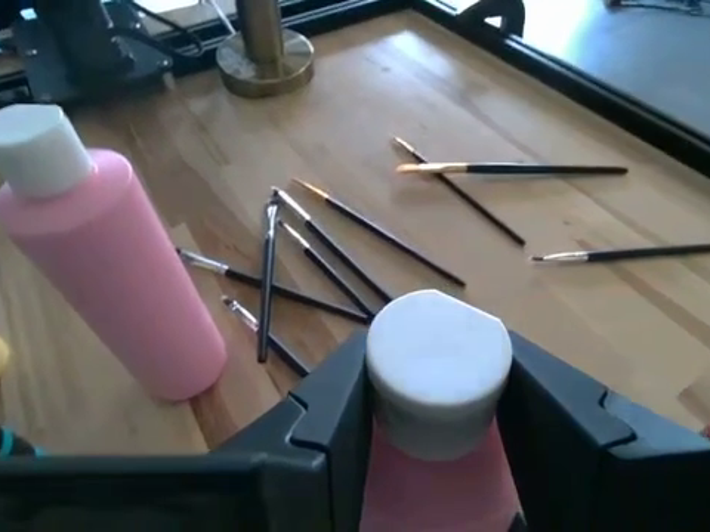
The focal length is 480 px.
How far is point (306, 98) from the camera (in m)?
0.469
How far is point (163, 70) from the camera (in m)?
0.468
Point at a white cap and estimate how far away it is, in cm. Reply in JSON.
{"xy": [437, 342], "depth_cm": 8.7}
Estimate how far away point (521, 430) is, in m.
0.084
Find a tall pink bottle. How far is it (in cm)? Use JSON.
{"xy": [73, 209], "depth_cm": 16.7}
